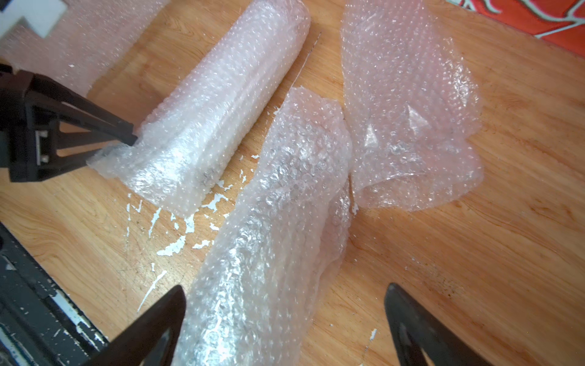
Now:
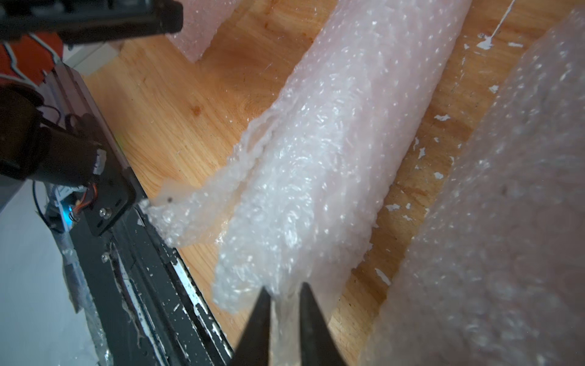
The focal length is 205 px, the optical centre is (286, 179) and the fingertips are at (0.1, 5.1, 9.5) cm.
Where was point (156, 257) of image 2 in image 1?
[31, 295]
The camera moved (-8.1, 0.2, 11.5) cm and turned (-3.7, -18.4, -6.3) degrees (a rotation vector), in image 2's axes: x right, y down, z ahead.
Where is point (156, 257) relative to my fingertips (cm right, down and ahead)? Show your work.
Match in image 1: (31, 295)
Lens distortion: small, but non-square pixels can throw off triangulation
Estimated depth: about 23.3 cm
Right of the camera: about -14.9 cm
Down from the camera: about 8.3 cm
Offset = (right, down, depth) - fingertips = (-14.9, 8.3, 23.3) - (0.1, 5.1, 9.5) = (-15.0, 3.2, 13.8) cm
Between the fingers? no
